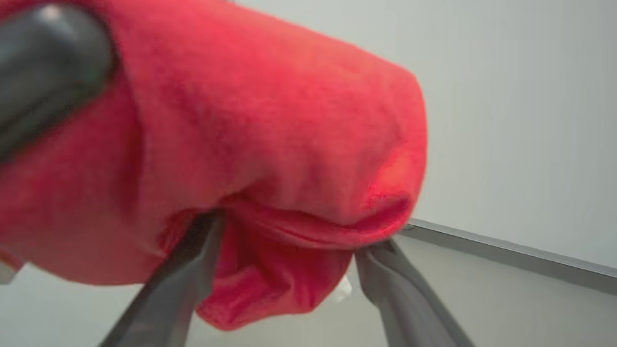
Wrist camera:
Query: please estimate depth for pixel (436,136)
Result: 61.4 cm
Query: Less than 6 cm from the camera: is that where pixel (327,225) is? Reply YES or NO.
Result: NO
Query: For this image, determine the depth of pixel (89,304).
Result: 50.7 cm
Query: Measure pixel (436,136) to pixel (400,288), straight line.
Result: 58.6 cm
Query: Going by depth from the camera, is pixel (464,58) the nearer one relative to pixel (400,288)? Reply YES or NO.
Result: NO
